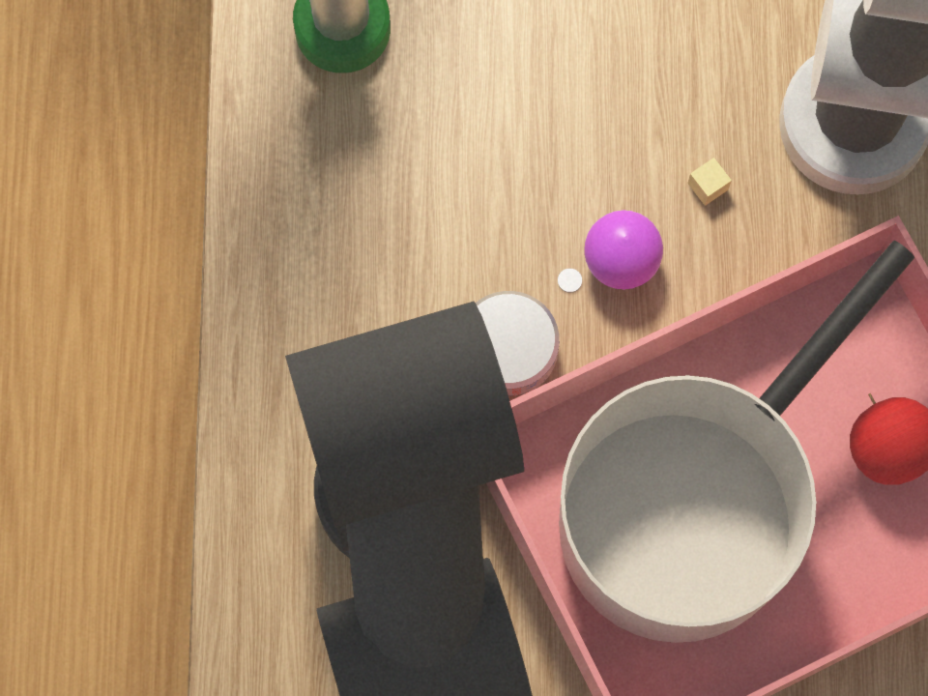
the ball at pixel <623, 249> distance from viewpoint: 189 cm.
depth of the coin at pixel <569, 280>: 195 cm.
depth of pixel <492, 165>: 197 cm.
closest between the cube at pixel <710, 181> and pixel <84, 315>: The cube at pixel <710, 181>.
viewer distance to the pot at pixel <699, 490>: 189 cm.
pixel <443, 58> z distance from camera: 200 cm.
